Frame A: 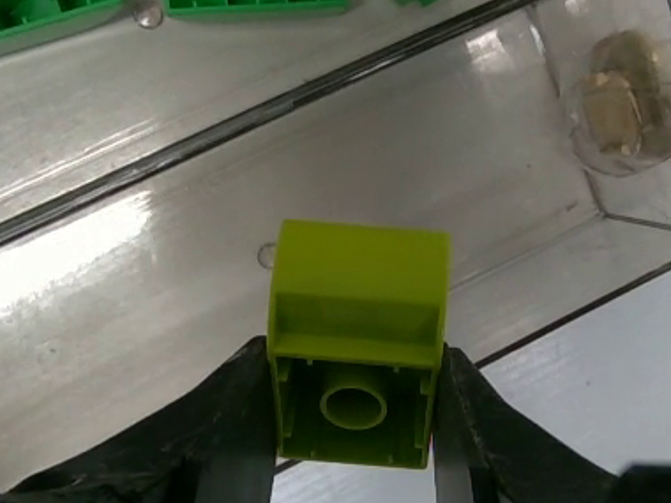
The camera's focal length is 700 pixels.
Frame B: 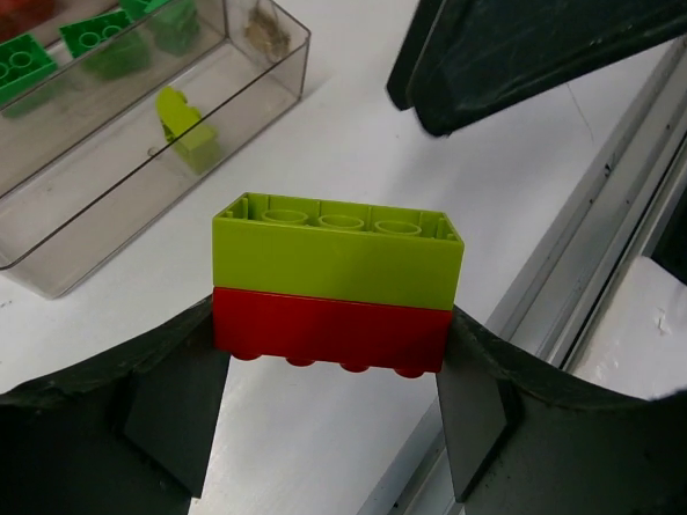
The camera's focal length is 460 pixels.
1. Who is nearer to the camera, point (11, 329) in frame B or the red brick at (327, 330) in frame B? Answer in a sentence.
The closer one is the red brick at (327, 330) in frame B.
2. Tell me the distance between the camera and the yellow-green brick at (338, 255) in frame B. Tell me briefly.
Looks like 11.6 cm.
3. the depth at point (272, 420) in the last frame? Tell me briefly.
That's 27.0 cm.
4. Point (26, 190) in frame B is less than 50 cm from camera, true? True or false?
true
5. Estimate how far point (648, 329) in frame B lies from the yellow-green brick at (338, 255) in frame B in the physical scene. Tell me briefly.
~31.2 cm
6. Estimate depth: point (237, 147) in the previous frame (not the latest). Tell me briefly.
Estimated at 21.4 cm.
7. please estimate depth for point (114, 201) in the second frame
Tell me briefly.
Its depth is about 25.1 cm.
